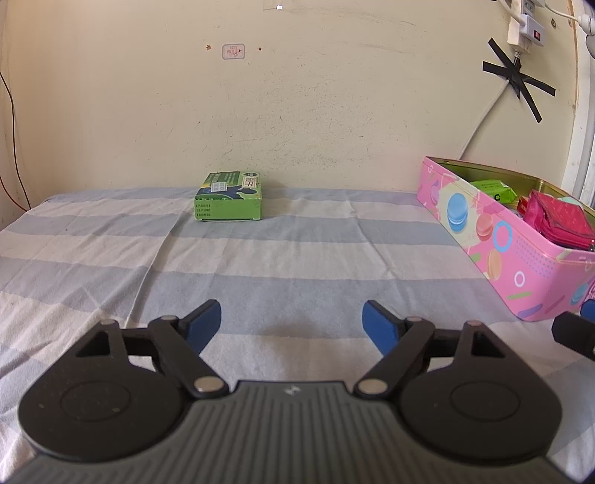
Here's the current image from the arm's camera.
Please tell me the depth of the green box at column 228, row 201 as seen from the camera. I'd say 0.311 meters.
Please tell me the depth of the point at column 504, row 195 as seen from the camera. I'd say 0.299 meters.
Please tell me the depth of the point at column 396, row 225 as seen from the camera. I'd say 0.321 meters.
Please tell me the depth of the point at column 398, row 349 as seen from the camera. I'd say 0.075 meters.
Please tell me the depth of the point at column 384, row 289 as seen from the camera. I'd say 0.217 meters.
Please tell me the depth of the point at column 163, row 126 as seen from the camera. I'd say 0.393 meters.
